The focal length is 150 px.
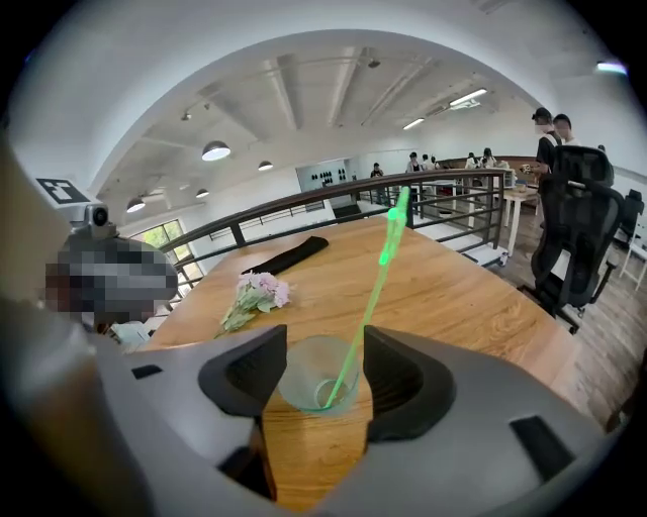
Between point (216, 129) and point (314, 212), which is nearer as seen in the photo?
point (216, 129)

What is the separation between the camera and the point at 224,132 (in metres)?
3.234

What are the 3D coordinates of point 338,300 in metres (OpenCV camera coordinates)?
(0.029, 0.104, 0.331)

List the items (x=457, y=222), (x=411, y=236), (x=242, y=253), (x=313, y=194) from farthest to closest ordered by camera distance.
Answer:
(x=457, y=222) > (x=313, y=194) > (x=242, y=253) > (x=411, y=236)

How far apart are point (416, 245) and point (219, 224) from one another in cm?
118.5

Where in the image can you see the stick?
(377, 289)

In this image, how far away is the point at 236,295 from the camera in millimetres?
443

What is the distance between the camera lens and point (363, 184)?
0.930 meters

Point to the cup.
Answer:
(316, 373)

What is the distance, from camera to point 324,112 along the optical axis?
3.824m

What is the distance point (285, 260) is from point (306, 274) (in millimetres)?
154

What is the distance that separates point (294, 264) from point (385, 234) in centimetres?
39.0

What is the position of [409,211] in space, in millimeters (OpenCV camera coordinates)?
(618, -309, 1011)

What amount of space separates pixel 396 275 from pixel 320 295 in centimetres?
19.5

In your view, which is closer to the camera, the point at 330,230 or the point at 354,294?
the point at 354,294

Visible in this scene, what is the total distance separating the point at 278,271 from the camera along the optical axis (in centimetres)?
51.8

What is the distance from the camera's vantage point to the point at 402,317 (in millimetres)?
246

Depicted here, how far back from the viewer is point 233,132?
11.190 ft

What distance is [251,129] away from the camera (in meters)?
3.637
